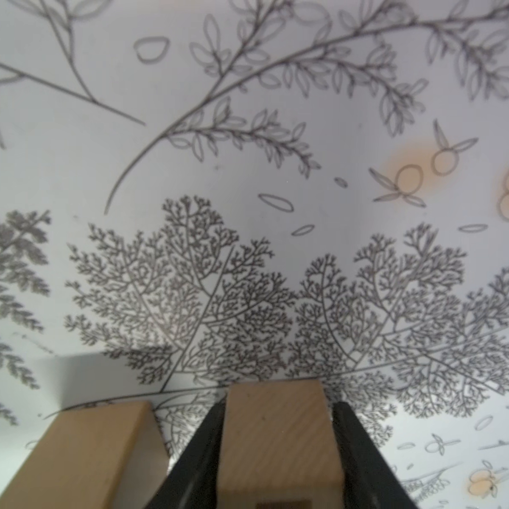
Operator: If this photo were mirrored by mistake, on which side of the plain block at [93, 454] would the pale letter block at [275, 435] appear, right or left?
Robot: left
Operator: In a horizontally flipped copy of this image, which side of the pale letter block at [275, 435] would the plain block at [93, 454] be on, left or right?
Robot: right
